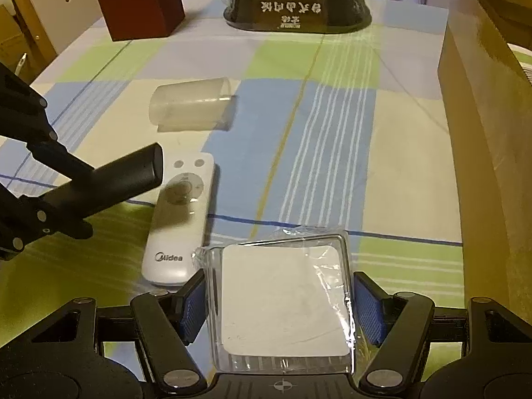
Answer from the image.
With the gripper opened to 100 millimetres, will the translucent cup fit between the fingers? Yes.
